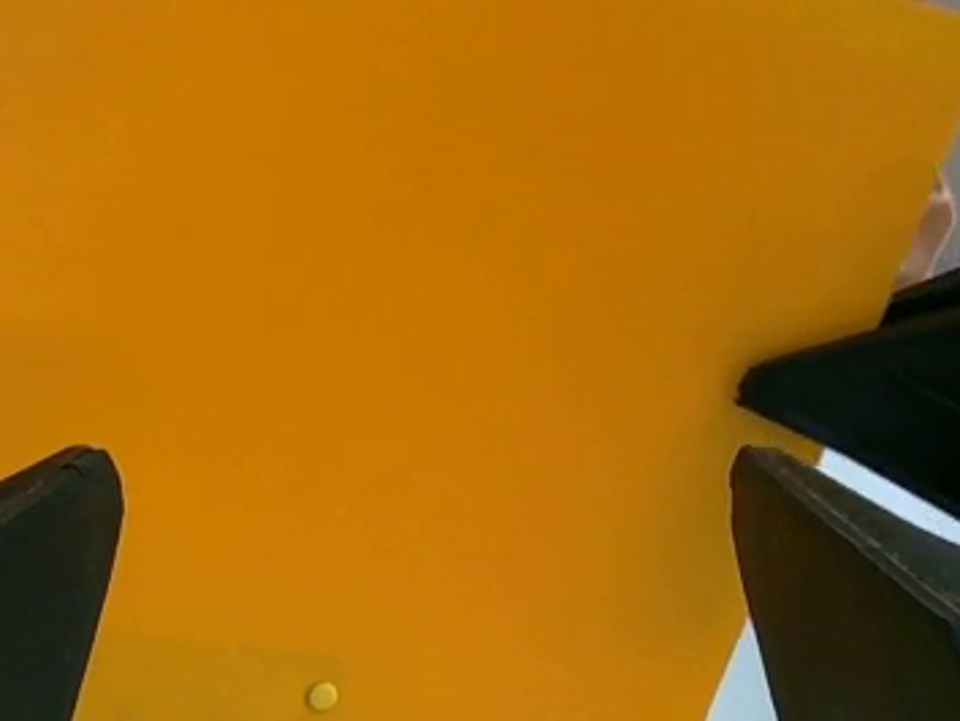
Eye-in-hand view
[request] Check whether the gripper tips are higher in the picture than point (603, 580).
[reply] yes
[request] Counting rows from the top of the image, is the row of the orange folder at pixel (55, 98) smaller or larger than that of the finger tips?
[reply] smaller
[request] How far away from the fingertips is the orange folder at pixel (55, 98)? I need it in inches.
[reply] about 4.6 in
